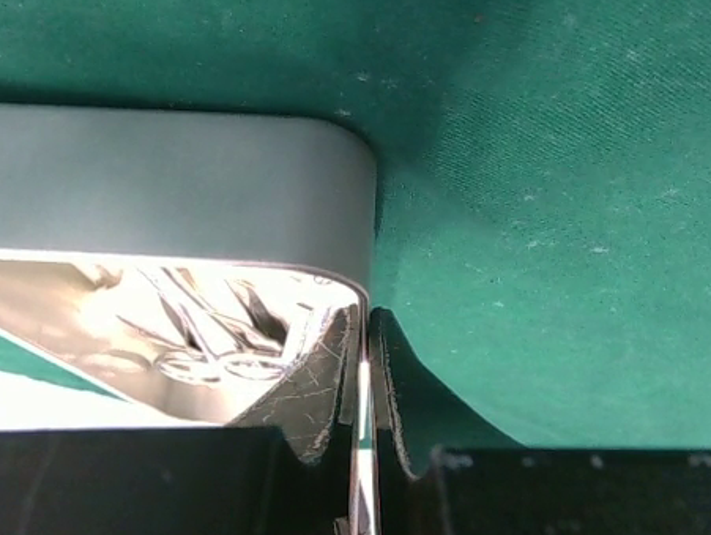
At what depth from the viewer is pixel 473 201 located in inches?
4.90

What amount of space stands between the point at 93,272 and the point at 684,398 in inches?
8.68

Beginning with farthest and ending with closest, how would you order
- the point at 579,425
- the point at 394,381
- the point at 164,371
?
the point at 579,425, the point at 164,371, the point at 394,381

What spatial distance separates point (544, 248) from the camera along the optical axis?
0.456ft

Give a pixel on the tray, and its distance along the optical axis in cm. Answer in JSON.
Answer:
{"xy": [139, 193], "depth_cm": 10.1}

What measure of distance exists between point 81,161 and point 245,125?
0.092ft

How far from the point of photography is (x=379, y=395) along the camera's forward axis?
9.6 centimetres

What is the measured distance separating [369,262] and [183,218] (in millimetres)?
34

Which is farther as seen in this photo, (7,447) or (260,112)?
(260,112)

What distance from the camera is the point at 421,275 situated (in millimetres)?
164

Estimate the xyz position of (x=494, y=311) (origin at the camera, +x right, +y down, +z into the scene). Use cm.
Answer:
(4.1, 1.3, 18.3)

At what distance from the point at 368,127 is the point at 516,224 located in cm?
4.3

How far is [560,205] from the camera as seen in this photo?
12.1 cm

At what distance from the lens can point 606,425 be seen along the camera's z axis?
0.312 metres

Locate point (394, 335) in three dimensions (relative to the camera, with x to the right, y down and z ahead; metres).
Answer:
(0.008, 0.013, 0.124)

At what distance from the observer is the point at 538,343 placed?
20.3 cm

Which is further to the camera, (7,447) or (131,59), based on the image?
(131,59)

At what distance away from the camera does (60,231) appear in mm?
100
